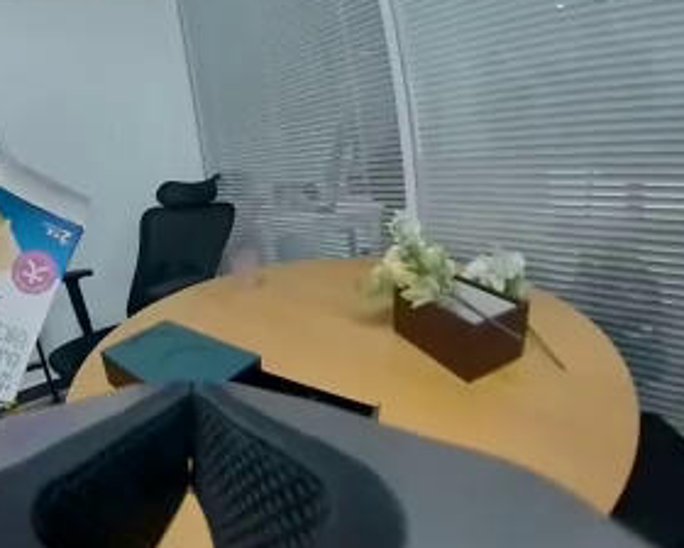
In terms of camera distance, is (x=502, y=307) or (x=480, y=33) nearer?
(x=502, y=307)

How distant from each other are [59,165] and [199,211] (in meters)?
0.711

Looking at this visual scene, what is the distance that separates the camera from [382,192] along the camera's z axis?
117.7 cm

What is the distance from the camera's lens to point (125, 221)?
1570 millimetres

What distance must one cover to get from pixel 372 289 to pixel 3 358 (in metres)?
0.636

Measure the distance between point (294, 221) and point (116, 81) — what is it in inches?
44.73

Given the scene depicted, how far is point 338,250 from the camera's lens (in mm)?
1360

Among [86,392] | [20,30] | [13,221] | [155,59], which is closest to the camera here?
[13,221]

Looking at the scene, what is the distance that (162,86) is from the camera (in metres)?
1.575

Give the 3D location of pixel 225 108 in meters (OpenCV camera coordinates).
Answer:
(-0.477, -0.729, 1.474)

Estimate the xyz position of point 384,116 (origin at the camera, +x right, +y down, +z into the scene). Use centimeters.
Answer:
(14.6, -45.4, 107.7)

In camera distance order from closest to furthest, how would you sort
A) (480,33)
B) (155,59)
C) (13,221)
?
(13,221), (480,33), (155,59)

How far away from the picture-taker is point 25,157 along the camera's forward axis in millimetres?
1152

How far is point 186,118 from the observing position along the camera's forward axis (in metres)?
1.606

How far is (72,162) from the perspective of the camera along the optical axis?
131.7cm

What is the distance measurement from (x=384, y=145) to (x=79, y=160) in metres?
1.349

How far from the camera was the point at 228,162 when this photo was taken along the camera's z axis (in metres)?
1.579

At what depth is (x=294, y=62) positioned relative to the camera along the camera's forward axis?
1185mm

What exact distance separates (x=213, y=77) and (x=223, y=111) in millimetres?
173

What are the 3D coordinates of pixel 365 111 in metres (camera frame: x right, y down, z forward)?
(0.093, -0.488, 1.108)

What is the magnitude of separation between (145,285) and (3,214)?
1.453 metres

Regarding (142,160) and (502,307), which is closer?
(502,307)

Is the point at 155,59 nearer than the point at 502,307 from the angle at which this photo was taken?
No
